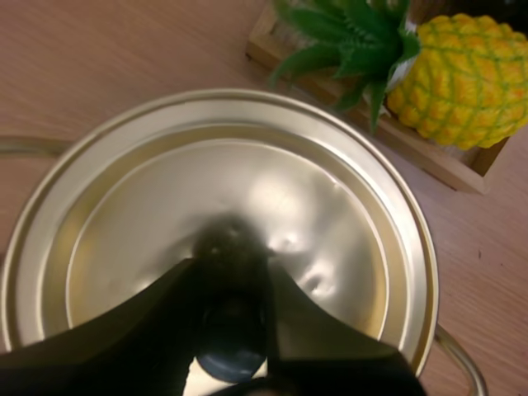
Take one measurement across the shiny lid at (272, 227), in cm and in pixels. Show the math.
Physical size ≈ 16.2 cm
Edges: (22, 212), (430, 238)
Size in the image = √((430 - 22)² + (238 - 212)²) = 409 px
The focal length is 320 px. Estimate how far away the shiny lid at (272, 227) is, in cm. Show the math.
Depth = focal length × physical size / size in the image = 320 × 16.2 / 409 = 12.7 cm
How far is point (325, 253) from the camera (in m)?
0.135
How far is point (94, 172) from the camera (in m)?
0.123
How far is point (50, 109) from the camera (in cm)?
18.6
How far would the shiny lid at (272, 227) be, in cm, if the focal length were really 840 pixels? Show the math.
Depth = focal length × physical size / size in the image = 840 × 16.2 / 409 = 33.3 cm
